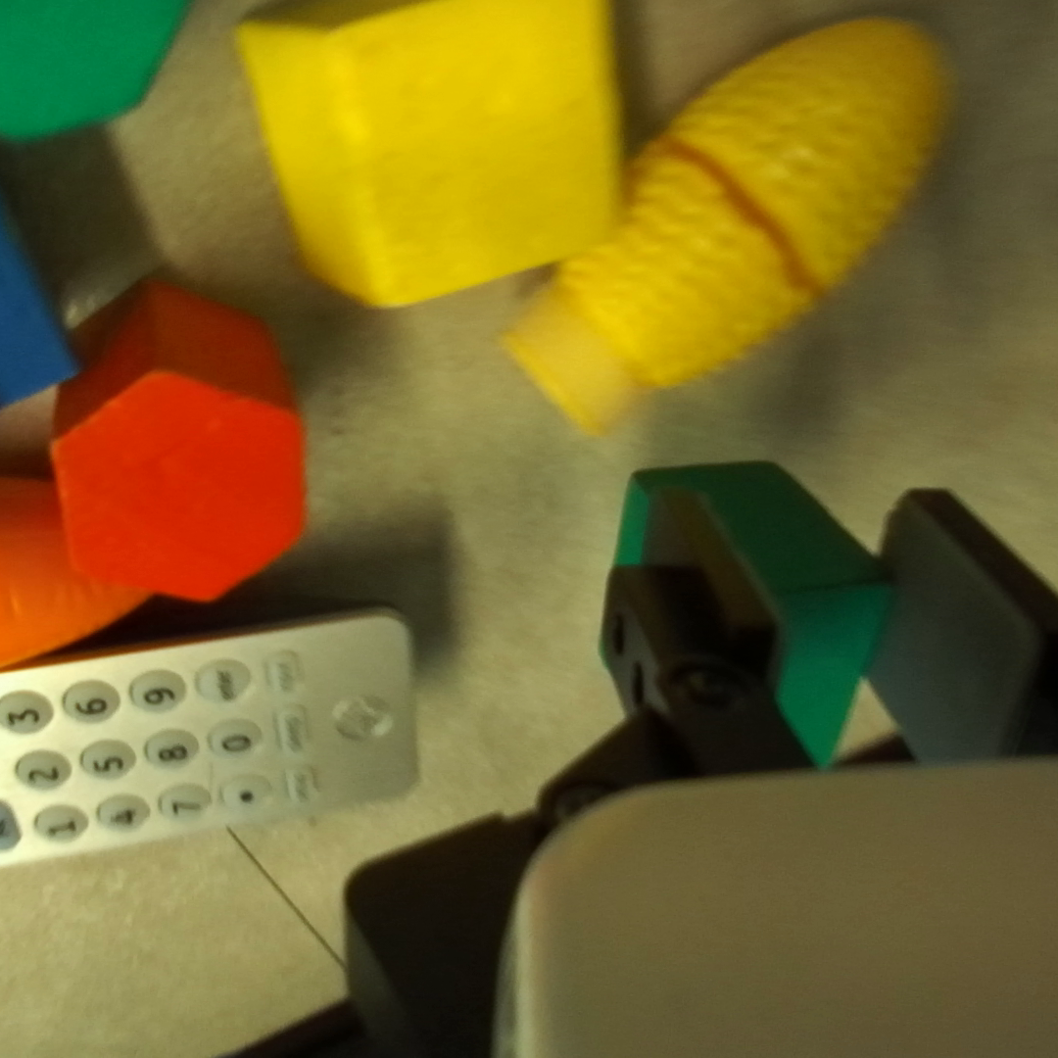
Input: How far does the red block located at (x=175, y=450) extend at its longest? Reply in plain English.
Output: It comes to about 50 mm.
